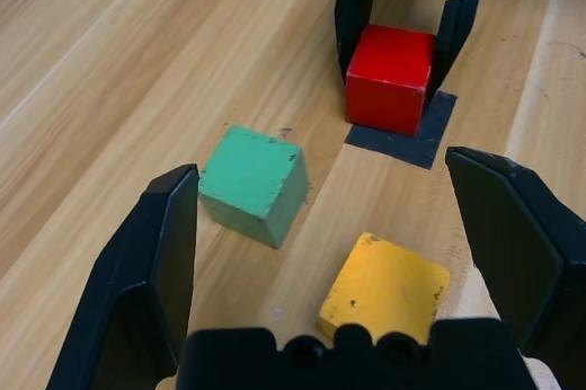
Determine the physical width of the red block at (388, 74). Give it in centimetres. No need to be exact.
around 4 cm
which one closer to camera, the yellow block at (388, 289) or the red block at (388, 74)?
the yellow block
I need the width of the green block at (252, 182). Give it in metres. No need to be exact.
around 0.05 m
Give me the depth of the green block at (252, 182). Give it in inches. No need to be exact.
around 8 in
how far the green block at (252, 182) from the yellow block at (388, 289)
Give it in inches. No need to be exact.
around 3 in
